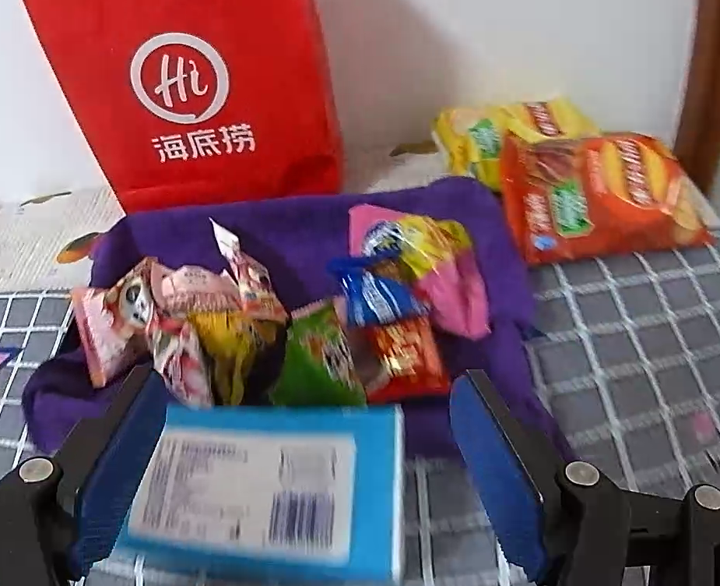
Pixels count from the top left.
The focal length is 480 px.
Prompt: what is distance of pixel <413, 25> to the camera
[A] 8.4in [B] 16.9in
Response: [B]

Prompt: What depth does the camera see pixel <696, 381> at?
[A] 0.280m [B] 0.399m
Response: [A]

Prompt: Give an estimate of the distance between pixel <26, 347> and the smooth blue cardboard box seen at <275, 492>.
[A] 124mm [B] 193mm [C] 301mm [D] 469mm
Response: [C]

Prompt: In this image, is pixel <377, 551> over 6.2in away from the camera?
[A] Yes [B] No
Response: [A]

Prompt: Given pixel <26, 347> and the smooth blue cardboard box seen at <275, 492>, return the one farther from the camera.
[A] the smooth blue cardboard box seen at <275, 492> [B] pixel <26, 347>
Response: [B]

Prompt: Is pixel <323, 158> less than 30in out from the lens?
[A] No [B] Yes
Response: [B]

